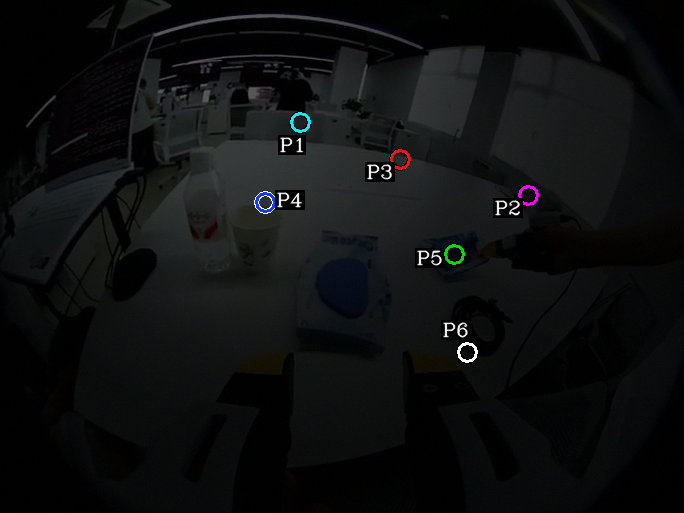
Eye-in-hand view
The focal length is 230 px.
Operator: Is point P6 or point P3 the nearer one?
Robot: point P6
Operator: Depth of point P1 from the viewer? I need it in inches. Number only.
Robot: 41.3
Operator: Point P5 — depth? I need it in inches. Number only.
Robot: 16.0
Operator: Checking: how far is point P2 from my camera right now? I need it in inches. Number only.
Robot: 50.1
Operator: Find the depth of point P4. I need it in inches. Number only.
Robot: 18.8
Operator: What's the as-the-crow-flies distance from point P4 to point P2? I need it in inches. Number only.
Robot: 70.3
